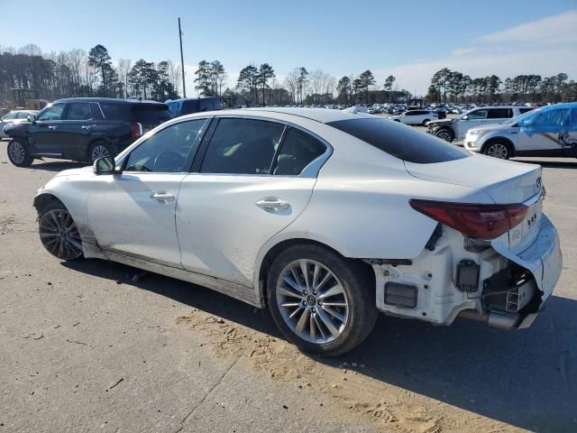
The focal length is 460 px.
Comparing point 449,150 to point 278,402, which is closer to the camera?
point 278,402

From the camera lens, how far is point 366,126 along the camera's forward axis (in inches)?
136

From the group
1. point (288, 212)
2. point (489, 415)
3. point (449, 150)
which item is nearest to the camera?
point (489, 415)

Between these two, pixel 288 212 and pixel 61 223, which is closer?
pixel 288 212

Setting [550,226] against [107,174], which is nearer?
[550,226]

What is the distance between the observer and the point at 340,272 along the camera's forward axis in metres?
2.86

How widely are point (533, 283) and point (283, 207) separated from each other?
63.0 inches

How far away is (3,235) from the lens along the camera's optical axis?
6145 mm

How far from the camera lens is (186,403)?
2650 mm

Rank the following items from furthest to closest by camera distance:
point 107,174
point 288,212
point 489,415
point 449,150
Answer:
point 107,174 > point 449,150 > point 288,212 > point 489,415

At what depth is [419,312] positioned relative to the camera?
2695mm

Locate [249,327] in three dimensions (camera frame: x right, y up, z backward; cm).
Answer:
(-31, -88, -361)

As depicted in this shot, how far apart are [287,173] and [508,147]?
12.2 metres

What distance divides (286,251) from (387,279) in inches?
27.9

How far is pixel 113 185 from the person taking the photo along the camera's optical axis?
421 centimetres

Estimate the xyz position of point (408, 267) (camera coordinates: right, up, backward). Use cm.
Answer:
(70, -30, -266)

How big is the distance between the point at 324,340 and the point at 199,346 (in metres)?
0.91

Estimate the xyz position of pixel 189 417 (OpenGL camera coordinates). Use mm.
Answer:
(-546, -1109, -2535)

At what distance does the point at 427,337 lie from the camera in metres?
3.45

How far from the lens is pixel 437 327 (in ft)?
11.9

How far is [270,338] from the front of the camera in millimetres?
3436

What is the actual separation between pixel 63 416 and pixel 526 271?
9.12 feet

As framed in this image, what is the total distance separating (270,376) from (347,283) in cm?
78
